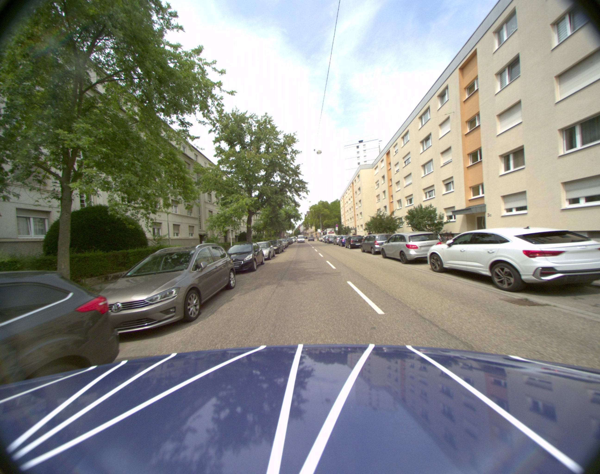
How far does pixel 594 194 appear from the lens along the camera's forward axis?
32.2 feet

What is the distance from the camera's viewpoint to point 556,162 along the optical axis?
11065 mm

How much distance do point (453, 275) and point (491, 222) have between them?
11.4m

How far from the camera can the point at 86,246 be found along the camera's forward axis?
9.98 metres

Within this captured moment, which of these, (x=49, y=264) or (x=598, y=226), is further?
(x=598, y=226)

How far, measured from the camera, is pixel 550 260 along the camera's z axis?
4.52 metres

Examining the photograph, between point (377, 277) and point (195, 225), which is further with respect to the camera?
point (195, 225)

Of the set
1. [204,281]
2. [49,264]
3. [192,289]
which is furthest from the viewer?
[49,264]

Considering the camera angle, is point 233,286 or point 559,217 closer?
point 233,286

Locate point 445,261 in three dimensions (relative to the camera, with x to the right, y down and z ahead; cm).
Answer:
(508, 76, 739)

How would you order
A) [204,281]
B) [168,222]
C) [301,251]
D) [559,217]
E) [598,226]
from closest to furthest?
[204,281], [598,226], [559,217], [301,251], [168,222]

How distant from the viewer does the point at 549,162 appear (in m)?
11.4

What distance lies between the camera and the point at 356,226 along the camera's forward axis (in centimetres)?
5523

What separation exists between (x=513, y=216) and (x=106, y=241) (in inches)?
933

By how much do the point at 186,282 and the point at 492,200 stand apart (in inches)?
780

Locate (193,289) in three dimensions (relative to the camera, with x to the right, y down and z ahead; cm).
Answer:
(-228, 106, 446)

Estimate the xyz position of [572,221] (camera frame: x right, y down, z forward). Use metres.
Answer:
(13.58, -0.90, 10.54)

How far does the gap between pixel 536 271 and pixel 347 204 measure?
64238mm

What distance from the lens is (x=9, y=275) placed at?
590cm

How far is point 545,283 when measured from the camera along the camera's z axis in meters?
4.49

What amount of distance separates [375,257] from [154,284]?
1328cm

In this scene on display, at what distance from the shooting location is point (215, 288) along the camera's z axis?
5.59 m

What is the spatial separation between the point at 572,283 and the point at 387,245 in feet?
27.0
